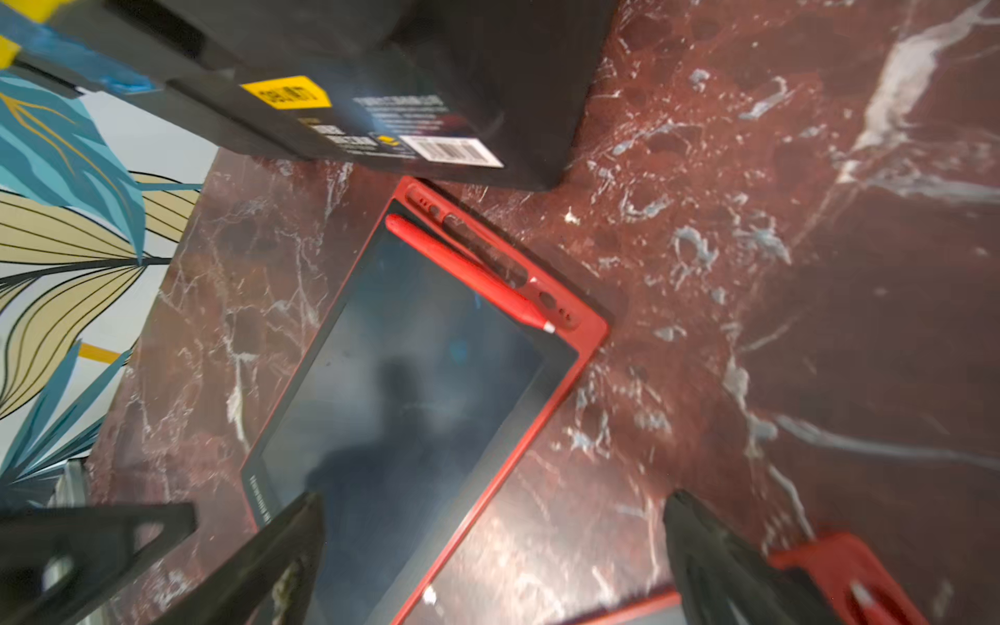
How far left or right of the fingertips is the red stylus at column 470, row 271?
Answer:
0.4 in to the left
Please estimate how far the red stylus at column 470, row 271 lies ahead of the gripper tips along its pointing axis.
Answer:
3.6 in
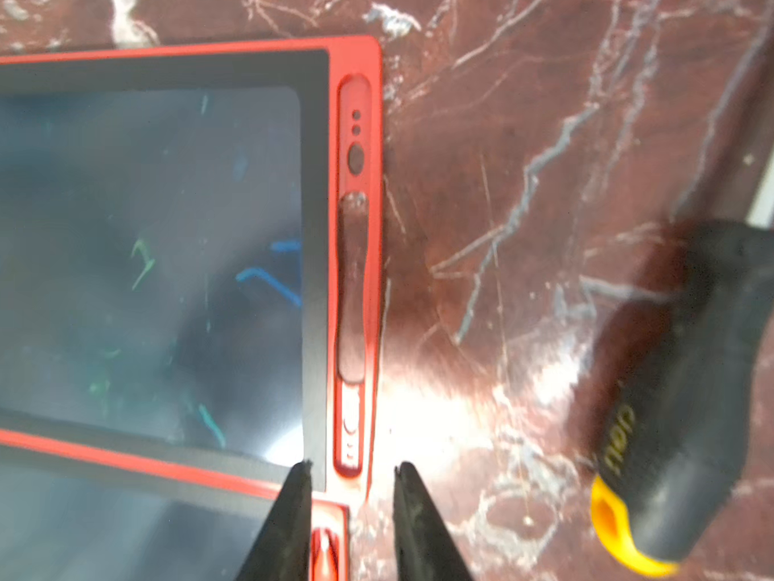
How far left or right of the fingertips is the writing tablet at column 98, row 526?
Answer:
4.4 in to the left
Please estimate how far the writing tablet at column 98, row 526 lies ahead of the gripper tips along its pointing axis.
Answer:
1.5 in
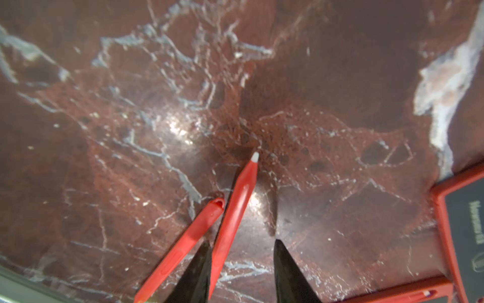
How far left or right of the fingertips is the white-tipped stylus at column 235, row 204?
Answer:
0.1 in to the left
